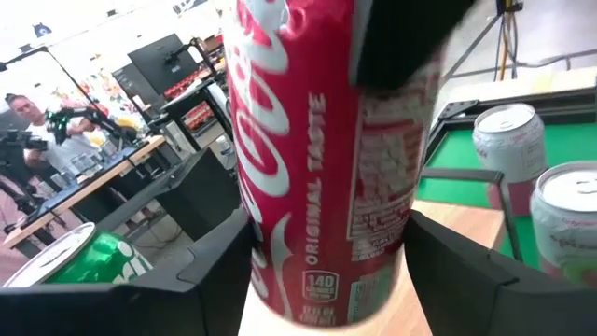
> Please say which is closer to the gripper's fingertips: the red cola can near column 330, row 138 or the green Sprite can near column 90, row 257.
red cola can
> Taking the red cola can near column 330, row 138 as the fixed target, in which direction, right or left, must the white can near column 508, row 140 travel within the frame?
left
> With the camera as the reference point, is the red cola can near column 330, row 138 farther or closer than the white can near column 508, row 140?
closer
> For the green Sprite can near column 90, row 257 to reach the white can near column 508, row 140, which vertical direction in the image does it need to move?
up
